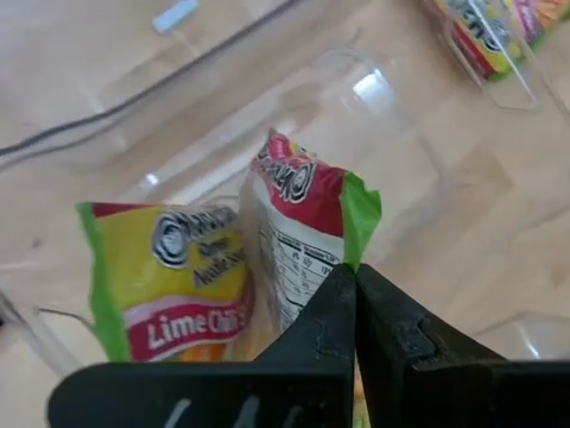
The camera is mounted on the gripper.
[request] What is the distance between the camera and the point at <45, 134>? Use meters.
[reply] 0.245
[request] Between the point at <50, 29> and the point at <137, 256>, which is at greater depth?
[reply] point at <50, 29>
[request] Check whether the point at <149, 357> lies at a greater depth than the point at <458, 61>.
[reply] No.
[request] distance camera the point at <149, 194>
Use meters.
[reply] 0.253
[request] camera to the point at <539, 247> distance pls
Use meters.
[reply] 0.306
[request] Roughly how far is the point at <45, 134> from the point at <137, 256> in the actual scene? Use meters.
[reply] 0.159
